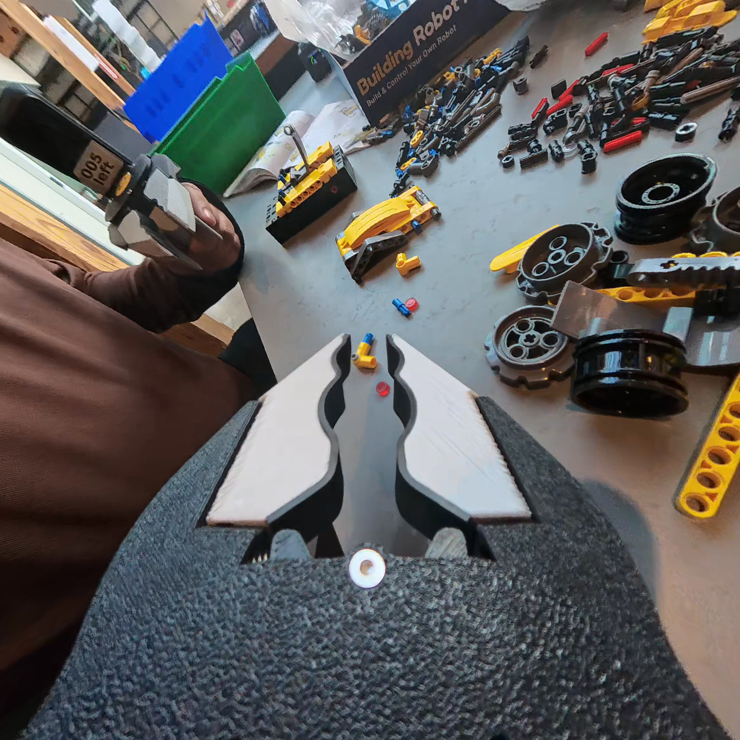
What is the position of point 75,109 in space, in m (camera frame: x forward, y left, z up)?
(4.421, 4.196, 3.707)

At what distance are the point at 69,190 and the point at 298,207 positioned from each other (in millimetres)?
5739

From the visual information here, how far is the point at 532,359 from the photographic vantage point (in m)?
0.14

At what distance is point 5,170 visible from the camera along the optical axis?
11.024ft

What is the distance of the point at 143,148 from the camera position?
254.9 cm

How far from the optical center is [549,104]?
0.719 ft

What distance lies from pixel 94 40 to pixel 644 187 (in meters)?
6.67

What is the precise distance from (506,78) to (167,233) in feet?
1.12

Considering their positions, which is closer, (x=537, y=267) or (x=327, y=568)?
(x=327, y=568)

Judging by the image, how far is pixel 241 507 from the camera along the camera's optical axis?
0.07 m

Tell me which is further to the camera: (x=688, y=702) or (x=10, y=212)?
(x=10, y=212)

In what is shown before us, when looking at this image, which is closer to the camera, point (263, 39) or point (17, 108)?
point (17, 108)

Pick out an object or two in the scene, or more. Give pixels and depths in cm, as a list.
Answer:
- grey table [304,304]: 27.0 cm

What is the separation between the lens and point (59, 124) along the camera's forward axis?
258 mm

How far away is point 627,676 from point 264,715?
0.153ft

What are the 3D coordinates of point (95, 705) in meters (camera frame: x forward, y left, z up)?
(0.038, 0.034, -0.041)

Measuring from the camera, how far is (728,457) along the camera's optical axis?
0.09 m

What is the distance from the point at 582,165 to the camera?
0.571ft
